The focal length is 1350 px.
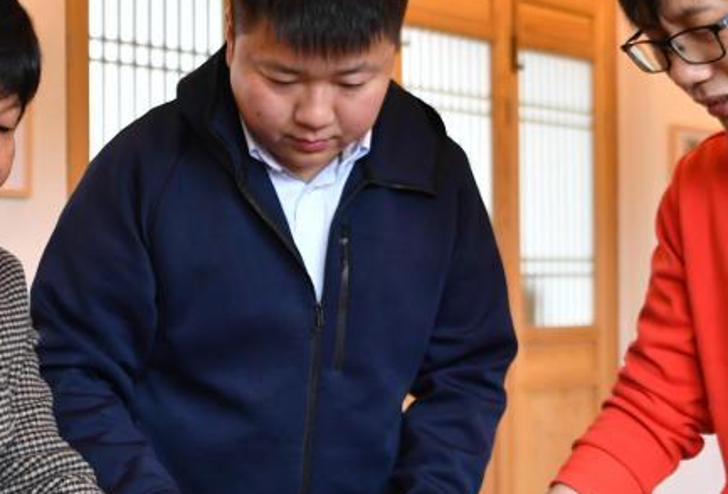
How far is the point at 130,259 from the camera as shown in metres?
1.51

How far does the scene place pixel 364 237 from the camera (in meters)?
1.57

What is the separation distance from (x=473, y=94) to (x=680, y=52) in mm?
4434

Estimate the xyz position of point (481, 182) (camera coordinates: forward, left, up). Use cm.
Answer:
(566, -49, 27)

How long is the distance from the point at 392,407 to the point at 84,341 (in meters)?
0.37

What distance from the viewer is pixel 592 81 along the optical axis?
6363mm

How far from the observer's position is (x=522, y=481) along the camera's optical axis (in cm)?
576

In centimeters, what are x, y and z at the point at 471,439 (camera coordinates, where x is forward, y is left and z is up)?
(163, -13, -23)

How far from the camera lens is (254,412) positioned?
1509 millimetres

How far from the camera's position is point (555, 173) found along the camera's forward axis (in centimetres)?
613

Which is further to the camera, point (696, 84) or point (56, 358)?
point (56, 358)

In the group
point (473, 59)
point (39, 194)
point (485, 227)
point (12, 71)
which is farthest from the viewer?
point (473, 59)

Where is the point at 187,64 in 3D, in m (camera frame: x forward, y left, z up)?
(4.45, 0.58, 0.59)

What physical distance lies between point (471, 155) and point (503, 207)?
303 mm

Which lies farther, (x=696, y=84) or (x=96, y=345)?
(x=96, y=345)

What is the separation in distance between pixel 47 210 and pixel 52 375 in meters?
2.43

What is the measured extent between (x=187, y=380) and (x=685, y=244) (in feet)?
1.87

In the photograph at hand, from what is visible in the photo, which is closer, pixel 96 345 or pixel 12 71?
pixel 12 71

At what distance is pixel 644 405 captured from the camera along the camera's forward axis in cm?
146

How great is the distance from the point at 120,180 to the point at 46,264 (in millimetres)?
132

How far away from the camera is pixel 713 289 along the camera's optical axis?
141cm

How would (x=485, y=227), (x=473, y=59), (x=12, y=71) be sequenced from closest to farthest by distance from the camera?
(x=12, y=71)
(x=485, y=227)
(x=473, y=59)

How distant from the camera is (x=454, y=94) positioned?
18.3ft
